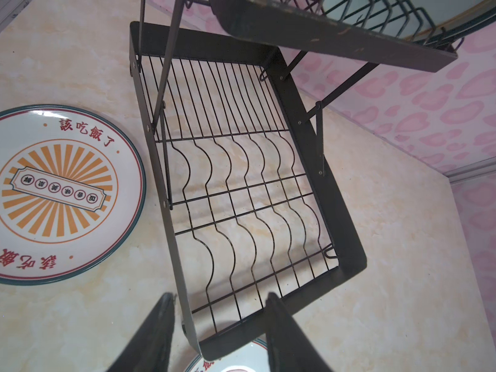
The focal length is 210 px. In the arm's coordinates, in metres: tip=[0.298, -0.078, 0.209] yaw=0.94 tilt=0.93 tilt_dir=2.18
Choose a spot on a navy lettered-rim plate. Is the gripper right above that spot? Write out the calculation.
Navy lettered-rim plate: at (37, 181)
Spot straight below the gripper: (157, 286)
Error right in the image ~ -0.153 m
Error up in the image ~ 0.110 m
Image right, in the arm's axes = (cos(yaw), sin(yaw)) = (cos(0.94), sin(0.94)) = (0.590, 0.808)
Image up, in the arm's axes = (-sin(yaw), cos(yaw)) = (-0.808, 0.590)
Move = error right * image right + error up * image up = -0.153 * (0.590, 0.808) + 0.110 * (-0.808, 0.590) = (-0.179, -0.059) m
Target = tip + move = (0.298, -0.078) + (-0.179, -0.059) = (0.119, -0.137) m
Length of the move = sqrt((-0.179)**2 + (-0.059)**2) = 0.188 m
Lined up (within 0.02 m)? 0.188 >= 0.02, so no
